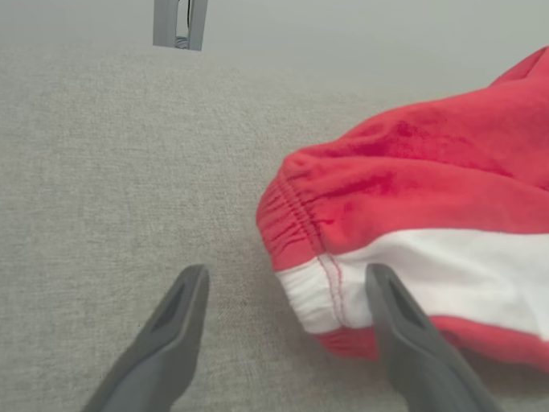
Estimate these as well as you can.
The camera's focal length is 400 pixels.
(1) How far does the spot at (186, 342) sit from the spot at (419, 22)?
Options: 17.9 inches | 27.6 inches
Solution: 27.6 inches
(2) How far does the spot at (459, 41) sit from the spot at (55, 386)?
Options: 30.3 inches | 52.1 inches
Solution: 30.3 inches
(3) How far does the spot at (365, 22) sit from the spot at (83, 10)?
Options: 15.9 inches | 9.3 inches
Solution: 15.9 inches
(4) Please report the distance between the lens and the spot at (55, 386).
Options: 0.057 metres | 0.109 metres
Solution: 0.109 metres
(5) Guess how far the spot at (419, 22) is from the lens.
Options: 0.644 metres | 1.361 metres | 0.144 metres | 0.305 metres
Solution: 0.644 metres
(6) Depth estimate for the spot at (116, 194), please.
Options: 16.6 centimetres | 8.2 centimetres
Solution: 16.6 centimetres
